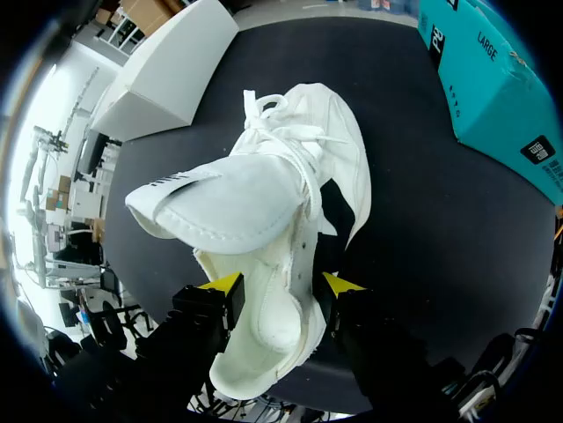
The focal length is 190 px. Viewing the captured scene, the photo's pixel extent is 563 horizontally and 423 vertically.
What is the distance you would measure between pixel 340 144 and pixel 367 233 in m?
0.09

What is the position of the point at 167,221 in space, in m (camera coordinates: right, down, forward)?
(-0.032, 0.004, 0.046)

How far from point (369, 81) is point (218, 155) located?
0.768 feet

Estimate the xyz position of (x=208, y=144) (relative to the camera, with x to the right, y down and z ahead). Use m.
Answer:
(-0.111, -0.094, 0.256)

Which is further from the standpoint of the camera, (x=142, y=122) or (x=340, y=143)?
(x=142, y=122)

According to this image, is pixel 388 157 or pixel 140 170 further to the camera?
pixel 140 170

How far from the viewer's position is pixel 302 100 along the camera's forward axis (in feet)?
0.48

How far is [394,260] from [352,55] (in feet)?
0.94

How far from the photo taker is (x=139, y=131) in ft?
1.03

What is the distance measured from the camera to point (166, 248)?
265 millimetres

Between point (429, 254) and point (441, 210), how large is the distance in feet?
0.16

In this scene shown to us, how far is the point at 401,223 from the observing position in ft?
0.53

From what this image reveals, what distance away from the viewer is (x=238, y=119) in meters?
0.24

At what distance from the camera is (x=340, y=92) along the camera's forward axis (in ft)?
0.65

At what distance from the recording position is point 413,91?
0.537ft

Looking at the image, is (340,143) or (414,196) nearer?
(340,143)

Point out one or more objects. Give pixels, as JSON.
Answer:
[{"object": "shoe", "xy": [265, 203]}]

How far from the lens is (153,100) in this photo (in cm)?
19.3
